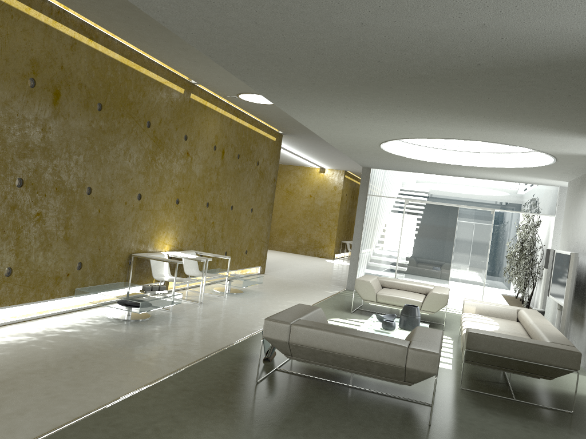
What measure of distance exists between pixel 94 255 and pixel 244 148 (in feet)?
14.5

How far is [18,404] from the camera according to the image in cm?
338

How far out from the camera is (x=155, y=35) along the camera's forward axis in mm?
5745

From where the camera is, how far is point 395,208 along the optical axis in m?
10.8

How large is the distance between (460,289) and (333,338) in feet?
22.7

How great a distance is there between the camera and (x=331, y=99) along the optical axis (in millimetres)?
5140

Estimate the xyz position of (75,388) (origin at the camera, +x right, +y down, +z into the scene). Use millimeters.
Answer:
(-1615, 1257, 3774)

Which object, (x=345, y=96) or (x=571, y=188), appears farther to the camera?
(x=571, y=188)

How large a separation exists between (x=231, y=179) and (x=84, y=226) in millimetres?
3932

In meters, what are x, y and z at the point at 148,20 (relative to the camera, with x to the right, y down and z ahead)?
(-1.51, -2.08, 5.30)

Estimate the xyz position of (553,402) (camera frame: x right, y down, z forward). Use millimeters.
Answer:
(2545, 1789, 4965)

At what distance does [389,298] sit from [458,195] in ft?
11.4

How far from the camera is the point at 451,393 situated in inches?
190

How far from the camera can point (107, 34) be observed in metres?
5.92

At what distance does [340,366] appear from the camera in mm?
4312

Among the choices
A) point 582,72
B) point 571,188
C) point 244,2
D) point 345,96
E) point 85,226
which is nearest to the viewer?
point 244,2

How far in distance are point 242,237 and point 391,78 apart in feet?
22.2

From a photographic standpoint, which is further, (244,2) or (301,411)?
(301,411)

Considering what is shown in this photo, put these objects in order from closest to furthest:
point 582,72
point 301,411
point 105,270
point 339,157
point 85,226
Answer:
point 582,72, point 301,411, point 85,226, point 105,270, point 339,157

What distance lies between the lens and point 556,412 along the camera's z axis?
465 centimetres

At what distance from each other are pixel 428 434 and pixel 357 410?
0.58m

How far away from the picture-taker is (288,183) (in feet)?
62.8

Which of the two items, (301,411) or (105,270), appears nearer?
(301,411)
